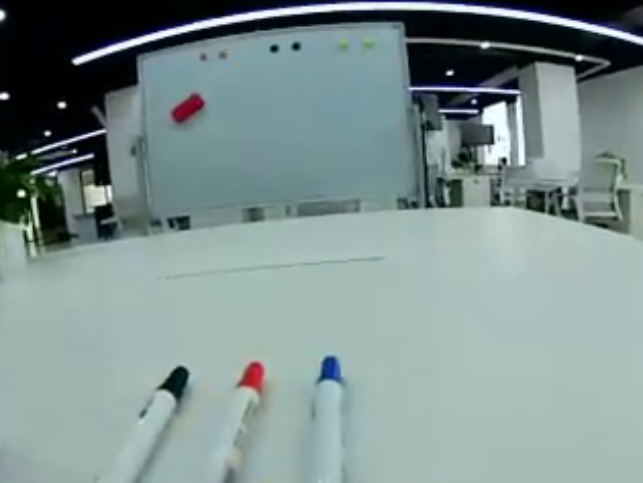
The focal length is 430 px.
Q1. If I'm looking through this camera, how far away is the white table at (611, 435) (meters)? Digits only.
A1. 0.138

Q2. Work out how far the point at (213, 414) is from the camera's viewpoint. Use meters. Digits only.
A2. 0.193

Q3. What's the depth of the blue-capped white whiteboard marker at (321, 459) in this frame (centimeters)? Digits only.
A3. 13.3

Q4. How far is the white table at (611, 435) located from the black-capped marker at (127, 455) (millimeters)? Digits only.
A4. 201

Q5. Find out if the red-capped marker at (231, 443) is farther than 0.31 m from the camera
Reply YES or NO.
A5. NO

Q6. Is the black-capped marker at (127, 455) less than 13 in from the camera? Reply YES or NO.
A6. YES

